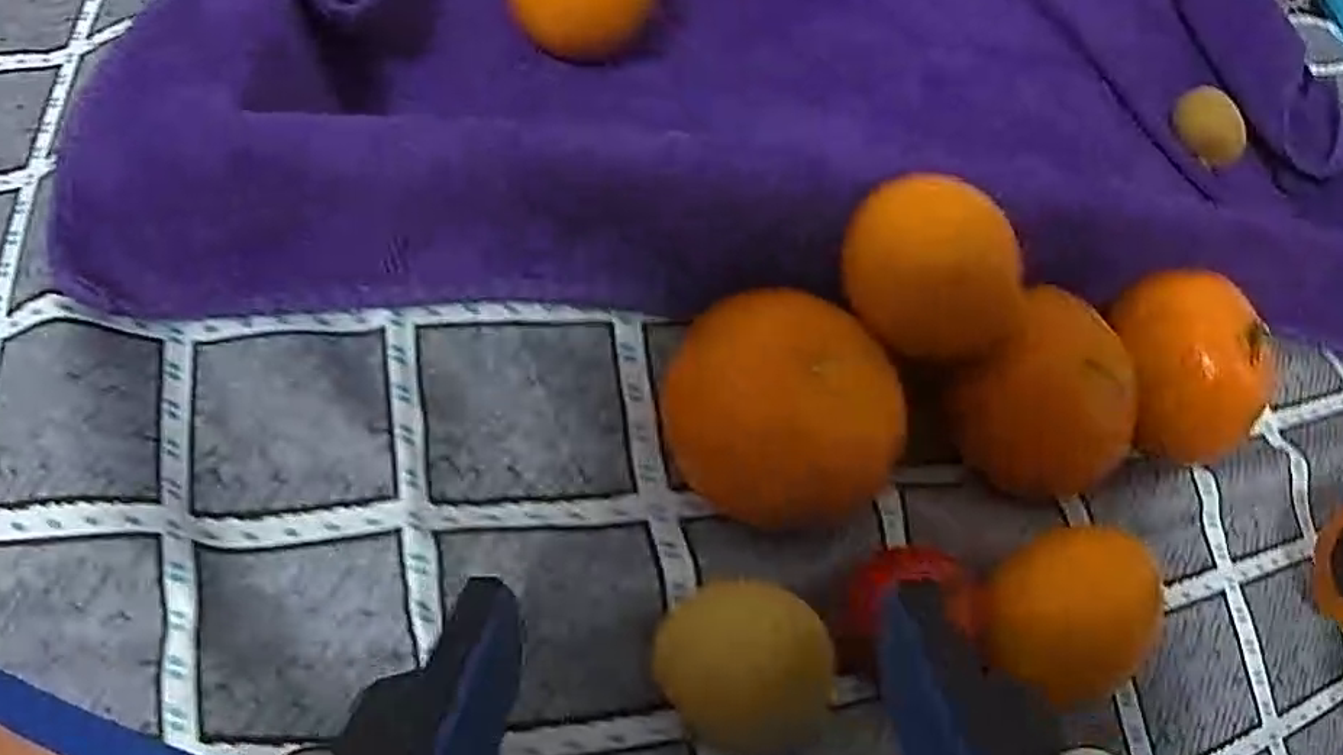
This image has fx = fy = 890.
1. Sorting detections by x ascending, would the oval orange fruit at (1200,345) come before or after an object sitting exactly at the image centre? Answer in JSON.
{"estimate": "after"}
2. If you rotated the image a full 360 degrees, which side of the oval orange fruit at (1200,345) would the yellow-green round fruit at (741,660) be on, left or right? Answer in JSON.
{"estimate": "left"}
